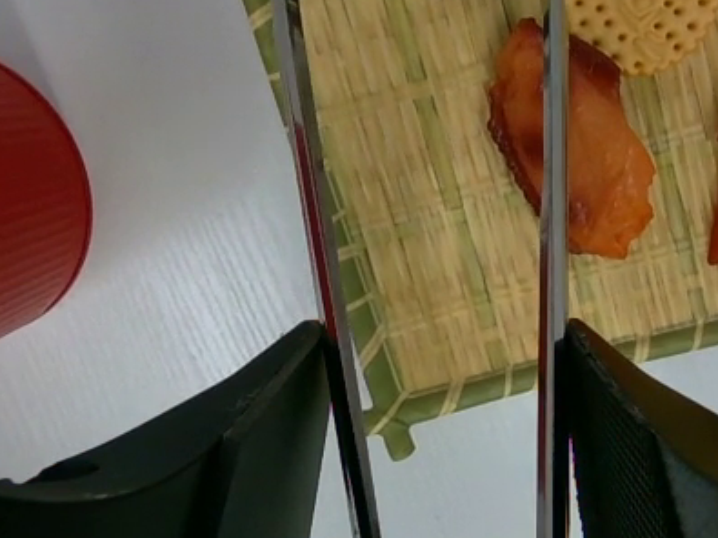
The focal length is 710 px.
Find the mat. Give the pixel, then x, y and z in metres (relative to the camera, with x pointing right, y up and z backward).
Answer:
(408, 84), at (0.016, 0.059, -0.224)

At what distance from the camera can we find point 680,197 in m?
0.217

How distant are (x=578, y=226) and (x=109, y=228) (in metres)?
0.163

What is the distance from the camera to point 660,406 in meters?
0.093

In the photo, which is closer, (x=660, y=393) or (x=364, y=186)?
(x=660, y=393)

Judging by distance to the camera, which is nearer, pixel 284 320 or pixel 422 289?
pixel 422 289

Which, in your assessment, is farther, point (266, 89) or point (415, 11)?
point (266, 89)

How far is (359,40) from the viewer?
0.728ft

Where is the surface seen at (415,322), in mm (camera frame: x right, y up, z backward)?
(19, -18, -239)

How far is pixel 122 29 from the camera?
0.793 feet

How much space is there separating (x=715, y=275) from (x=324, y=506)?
167mm

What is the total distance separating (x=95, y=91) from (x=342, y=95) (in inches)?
3.43

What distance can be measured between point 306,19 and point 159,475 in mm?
177

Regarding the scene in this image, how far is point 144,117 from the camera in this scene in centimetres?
24.9

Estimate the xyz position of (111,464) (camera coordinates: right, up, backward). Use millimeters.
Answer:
(-26, -21, -80)

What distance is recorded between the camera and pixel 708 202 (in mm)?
215

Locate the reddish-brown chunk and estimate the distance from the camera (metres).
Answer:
(582, 162), 0.202 metres

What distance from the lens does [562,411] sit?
14.1cm

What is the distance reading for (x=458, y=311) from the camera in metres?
0.237
